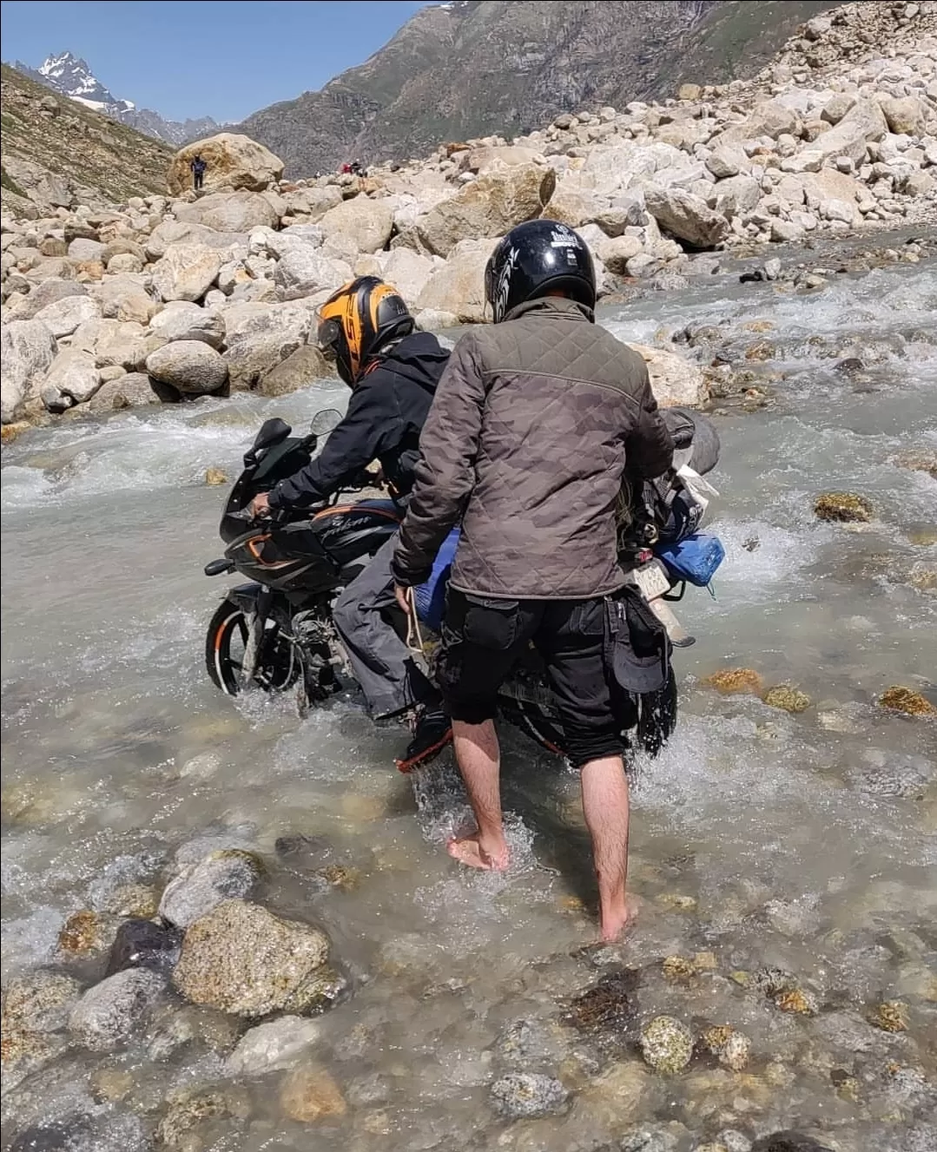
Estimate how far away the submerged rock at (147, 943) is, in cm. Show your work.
Opposite edges: (111, 946), (178, 946)
Physical size ≈ 24.5 cm
Size in the image = 178 - 111 = 67 px
Focal length ≈ 950 px
Distance from the camera = focal length * physical size / size in the image = 950 * 24.5 / 67 = 347.4 cm
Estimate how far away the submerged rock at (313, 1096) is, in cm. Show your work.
Opposite edges: (279, 1102), (346, 1102)
Physical size ≈ 20.7 cm
Size in the image = 346 - 279 = 67 px
Distance from the camera = focal length * physical size / size in the image = 950 * 20.7 / 67 = 293.5 cm
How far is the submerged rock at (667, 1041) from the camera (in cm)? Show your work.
Opposite edges: (667, 1015), (667, 1074)
Physical size ≈ 18.6 cm
Size in the image = 1074 - 1015 = 59 px
Distance from the camera = focal length * physical size / size in the image = 950 * 18.6 / 59 = 299.5 cm
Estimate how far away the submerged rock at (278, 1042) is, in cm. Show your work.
Opposite edges: (224, 1064), (320, 1032)
Physical size ≈ 33.4 cm
Size in the image = sqrt((320 - 224)^2 + (1064 - 1032)^2) = 101 px
Distance from the camera = focal length * physical size / size in the image = 950 * 33.4 / 101 = 314.2 cm
